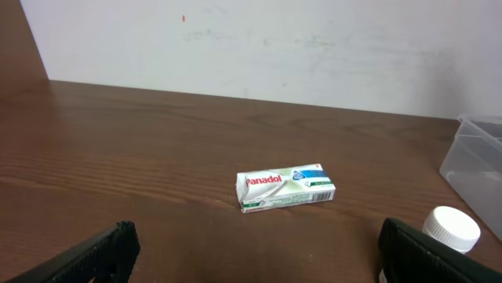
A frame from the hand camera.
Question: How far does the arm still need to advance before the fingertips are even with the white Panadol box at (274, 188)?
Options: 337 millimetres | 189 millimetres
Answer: 189 millimetres

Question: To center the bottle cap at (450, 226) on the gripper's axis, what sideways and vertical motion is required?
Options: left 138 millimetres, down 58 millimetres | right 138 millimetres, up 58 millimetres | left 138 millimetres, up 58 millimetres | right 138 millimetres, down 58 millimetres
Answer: right 138 millimetres, down 58 millimetres

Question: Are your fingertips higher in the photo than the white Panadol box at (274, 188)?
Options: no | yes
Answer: no

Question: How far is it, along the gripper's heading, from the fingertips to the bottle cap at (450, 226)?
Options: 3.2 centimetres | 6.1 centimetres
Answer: 6.1 centimetres

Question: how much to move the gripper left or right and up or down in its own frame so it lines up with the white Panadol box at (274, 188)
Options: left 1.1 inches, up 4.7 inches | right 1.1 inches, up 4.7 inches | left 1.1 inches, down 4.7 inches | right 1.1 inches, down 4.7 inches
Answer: right 1.1 inches, down 4.7 inches

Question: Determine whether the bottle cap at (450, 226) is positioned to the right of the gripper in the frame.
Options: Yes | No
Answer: Yes

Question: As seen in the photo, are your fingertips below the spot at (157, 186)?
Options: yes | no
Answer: yes

